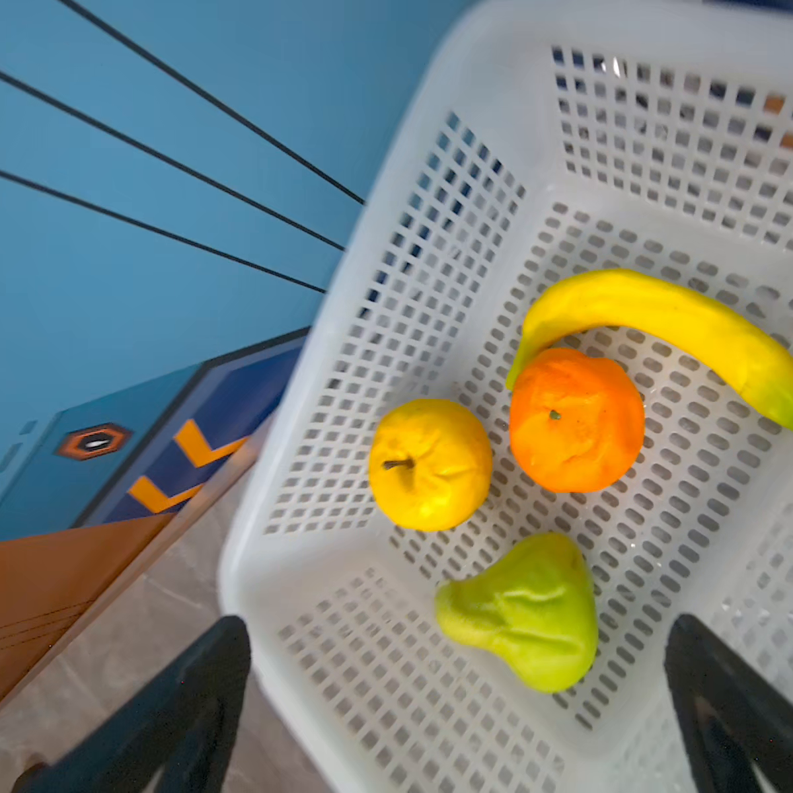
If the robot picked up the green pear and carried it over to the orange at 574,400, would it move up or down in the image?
Up.
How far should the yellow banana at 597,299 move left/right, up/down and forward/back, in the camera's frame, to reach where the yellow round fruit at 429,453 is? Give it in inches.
3.6 inches left, 3.1 inches down, 0.2 inches forward.
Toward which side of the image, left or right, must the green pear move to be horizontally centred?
Left.
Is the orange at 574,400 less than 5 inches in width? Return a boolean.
True
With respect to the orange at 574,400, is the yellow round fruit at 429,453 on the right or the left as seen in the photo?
Left.
